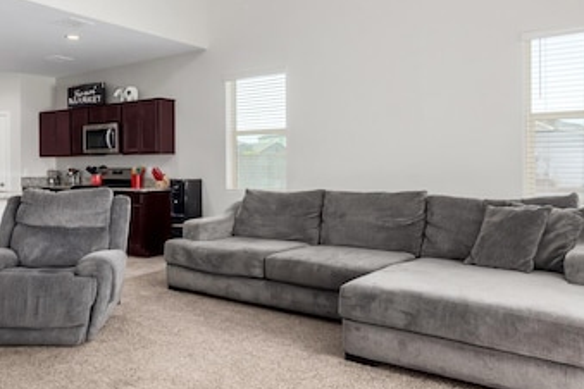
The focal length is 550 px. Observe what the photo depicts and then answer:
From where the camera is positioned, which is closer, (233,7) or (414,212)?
(414,212)

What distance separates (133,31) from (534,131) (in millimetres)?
4088

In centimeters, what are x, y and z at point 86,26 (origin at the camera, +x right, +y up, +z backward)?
(-217, 177, -554)

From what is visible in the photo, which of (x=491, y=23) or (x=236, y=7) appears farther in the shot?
(x=236, y=7)

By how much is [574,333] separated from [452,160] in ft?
8.89

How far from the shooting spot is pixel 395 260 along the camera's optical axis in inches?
163

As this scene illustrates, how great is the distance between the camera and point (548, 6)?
468 cm

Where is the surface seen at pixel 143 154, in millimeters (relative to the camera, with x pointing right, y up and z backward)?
(-2016, 552, -7254)

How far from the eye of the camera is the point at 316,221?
4.98 metres

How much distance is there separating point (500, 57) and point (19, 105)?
6811 millimetres

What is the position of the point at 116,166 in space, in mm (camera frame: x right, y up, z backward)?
(-2585, 421, -7819)

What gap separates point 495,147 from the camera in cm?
496

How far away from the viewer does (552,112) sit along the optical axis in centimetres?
474

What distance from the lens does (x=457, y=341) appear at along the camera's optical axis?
9.60 feet

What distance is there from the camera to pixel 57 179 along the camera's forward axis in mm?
8418

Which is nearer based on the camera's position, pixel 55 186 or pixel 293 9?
pixel 293 9

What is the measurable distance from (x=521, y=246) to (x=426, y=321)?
3.52 feet

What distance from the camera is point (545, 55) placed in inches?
188

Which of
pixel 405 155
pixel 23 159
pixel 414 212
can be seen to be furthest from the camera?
pixel 23 159

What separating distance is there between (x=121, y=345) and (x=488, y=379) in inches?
82.6

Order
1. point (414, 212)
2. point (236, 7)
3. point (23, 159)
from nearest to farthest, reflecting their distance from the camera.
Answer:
point (414, 212) → point (236, 7) → point (23, 159)

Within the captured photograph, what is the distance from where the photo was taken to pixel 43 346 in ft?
10.8

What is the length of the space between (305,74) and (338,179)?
1.21 m
